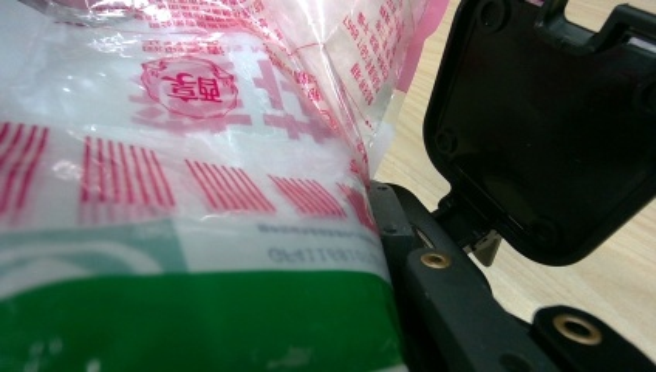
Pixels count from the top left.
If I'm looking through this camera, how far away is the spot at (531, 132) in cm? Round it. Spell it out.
ten centimetres
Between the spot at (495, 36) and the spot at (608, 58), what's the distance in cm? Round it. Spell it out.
three centimetres
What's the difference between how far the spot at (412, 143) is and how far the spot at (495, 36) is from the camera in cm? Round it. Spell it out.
seventeen centimetres
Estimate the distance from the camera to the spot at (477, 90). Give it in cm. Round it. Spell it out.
eleven centimetres
